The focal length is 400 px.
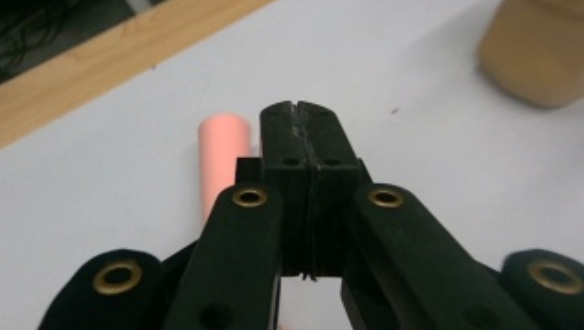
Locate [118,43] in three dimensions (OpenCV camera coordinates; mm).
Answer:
(-152, -107, 337)

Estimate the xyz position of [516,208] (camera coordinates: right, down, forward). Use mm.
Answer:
(113, 22, 208)

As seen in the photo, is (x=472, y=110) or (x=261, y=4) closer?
(x=472, y=110)

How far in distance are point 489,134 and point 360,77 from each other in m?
0.09

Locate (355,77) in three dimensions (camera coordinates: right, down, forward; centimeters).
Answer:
(4.2, -5.8, 26.7)

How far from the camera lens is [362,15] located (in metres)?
0.30

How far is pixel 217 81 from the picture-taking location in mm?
276

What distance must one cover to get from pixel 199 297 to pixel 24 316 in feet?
0.63

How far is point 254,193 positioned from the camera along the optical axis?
7.8 cm

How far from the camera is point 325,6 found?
0.31 meters

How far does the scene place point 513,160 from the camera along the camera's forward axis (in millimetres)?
224

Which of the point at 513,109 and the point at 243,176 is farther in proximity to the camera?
the point at 513,109

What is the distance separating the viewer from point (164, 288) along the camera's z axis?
0.198 ft

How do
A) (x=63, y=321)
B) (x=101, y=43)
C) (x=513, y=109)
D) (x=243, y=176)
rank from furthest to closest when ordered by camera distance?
(x=101, y=43), (x=513, y=109), (x=243, y=176), (x=63, y=321)

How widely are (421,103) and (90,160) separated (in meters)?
0.21

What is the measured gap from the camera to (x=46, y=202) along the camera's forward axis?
0.752 feet

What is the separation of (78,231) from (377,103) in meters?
0.19

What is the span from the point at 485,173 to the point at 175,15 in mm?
285

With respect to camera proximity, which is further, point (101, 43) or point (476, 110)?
point (101, 43)

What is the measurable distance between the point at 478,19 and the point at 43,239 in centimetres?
31.8

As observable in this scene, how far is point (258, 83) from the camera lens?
272mm

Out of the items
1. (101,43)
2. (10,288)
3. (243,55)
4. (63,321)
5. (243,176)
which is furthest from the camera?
(101,43)

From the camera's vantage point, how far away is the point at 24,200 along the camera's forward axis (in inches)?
9.11
